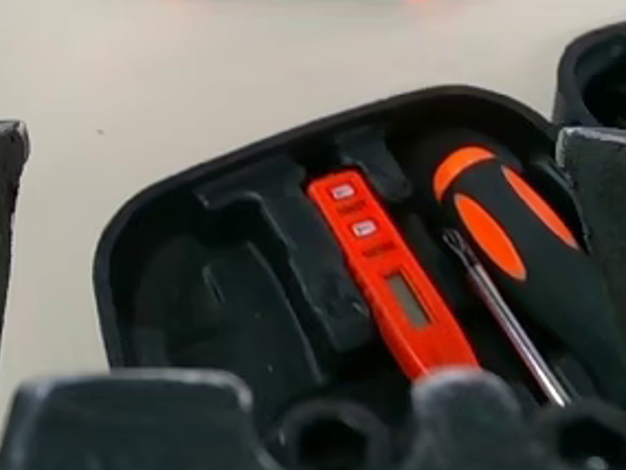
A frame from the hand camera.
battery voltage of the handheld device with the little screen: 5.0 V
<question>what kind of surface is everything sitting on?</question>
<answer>It's a plain, pale off-white surface.</answer>
<question>Using depth, how far is the slim orange tester at pixel x=392, y=273 from the surface at x=616, y=23? Use inches.</question>
<answer>The vector from the slim orange tester at pixel x=392, y=273 to the surface at x=616, y=23 has a length of 5.8 inches.</answer>
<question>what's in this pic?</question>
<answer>A close-up of a black tool case holding a red-orange tester, a black and orange handle and a metal screwdriver shaft, with dark gripper parts in the foreground.</answer>
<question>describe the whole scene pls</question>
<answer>A black molded tool tray sits on a pale surface, holding a red-orange tester with a small display, a black and orange screwdriver handle and a metal shaft. Some of the tray's molded slots are empty. Dark, blurry gripper parts show along the bottom and side edges.</answer>
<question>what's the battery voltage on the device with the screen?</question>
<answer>Its battery voltage is 5.0 V.</answer>
<question>I need to know which is nearer the camera, the surface at x=534, y=12 or the surface at x=124, y=343.</question>
<answer>In this photo, of the surface at x=534, y=12 and the surface at x=124, y=343, the one closer to the camera is the surface at x=124, y=343.</answer>
<question>How far is the surface at x=422, y=9 from where the picture was taken? Use inches.</question>
<answer>The z-distance from the camera to the surface at x=422, y=9 is 12.9 inches.</answer>
